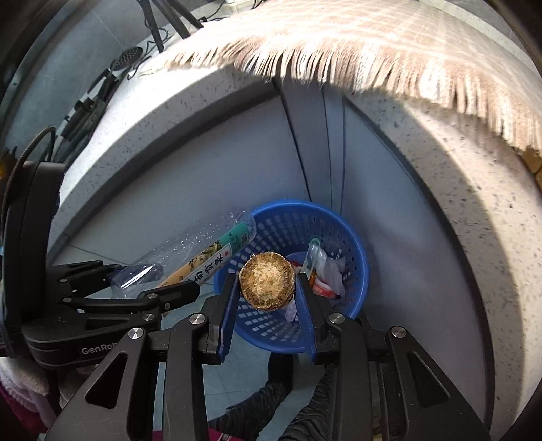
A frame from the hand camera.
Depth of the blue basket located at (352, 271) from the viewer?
about 32.9 centimetres
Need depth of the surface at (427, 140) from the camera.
about 6.9 centimetres
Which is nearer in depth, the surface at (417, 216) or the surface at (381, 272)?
the surface at (417, 216)
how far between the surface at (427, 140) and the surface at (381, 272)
about 28.8 centimetres
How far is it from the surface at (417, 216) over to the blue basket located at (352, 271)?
about 20.6 centimetres
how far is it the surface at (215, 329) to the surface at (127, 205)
about 26.8 centimetres
